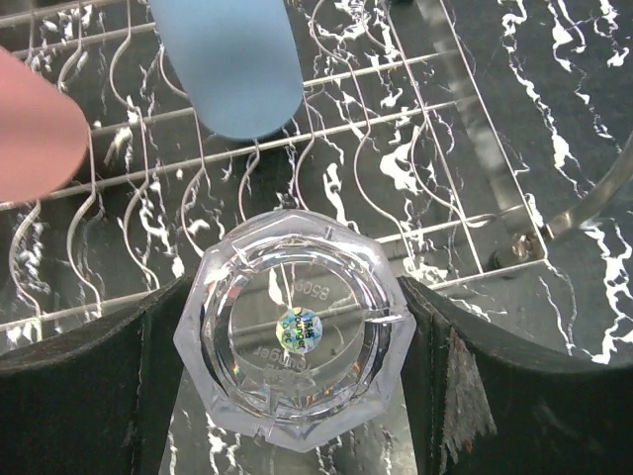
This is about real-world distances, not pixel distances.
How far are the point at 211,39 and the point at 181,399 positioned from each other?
0.738 ft

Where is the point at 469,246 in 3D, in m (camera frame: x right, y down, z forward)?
(0.110, 0.004, 0.281)

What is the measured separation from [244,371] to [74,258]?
247 millimetres

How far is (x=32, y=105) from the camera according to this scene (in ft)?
0.74

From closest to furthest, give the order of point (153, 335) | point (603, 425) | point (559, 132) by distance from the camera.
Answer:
1. point (603, 425)
2. point (153, 335)
3. point (559, 132)

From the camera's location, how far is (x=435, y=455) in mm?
99

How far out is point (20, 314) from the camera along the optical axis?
285 mm

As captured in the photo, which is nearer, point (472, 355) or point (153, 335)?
point (472, 355)

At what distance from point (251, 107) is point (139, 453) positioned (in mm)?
212

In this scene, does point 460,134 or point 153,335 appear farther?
point 460,134

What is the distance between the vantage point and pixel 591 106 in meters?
0.31

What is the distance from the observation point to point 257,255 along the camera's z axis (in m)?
0.12

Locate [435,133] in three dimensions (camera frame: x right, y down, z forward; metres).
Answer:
(0.094, -0.086, 0.308)

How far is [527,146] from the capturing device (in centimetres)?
30.0

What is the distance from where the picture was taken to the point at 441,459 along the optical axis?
0.314 ft

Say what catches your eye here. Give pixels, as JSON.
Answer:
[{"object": "clear glass", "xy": [294, 329]}]

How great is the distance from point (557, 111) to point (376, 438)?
0.930 ft

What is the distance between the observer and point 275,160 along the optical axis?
1.014 ft
